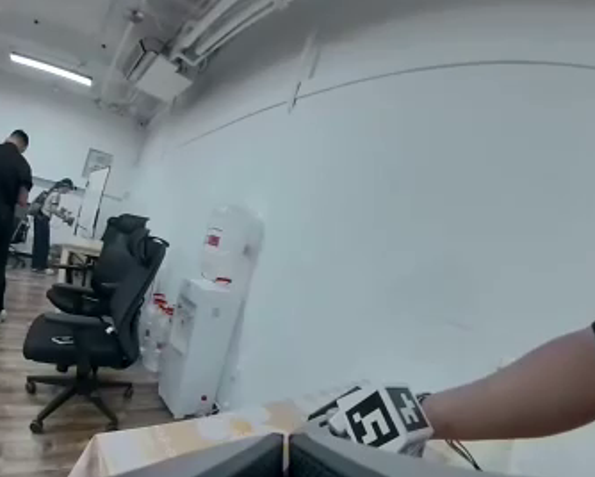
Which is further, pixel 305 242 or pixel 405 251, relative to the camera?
pixel 305 242

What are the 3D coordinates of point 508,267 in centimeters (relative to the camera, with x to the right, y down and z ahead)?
(70.2, 6.3, 78.3)

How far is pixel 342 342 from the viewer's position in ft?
3.541

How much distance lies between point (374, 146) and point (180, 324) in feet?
4.587

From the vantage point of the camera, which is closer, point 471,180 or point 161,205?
point 471,180

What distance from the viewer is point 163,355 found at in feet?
4.990

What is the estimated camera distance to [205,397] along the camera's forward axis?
1402 millimetres

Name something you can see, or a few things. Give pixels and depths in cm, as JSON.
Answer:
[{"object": "table", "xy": [171, 438], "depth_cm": 32.0}]

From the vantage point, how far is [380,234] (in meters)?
1.131

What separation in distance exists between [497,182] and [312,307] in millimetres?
919

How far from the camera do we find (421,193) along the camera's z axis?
1.066 m

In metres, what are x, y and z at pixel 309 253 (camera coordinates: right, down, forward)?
(0.058, 0.074, 1.347)

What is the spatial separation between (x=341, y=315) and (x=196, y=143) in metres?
2.433

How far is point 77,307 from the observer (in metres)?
1.316

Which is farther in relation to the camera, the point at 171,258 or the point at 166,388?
the point at 171,258

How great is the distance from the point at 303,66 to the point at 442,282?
5.566ft

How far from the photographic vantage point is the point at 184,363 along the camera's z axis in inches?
51.07

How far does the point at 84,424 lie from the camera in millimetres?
921
